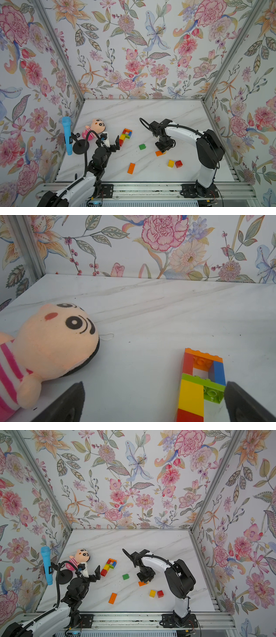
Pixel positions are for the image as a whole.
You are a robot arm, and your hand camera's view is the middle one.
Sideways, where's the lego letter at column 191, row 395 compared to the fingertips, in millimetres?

48 millimetres to the right or so.

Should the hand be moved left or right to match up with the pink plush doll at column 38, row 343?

Hmm, left.

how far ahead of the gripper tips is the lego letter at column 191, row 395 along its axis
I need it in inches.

2.4 inches from the fingertips.

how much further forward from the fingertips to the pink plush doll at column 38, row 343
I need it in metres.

0.081 metres or so.

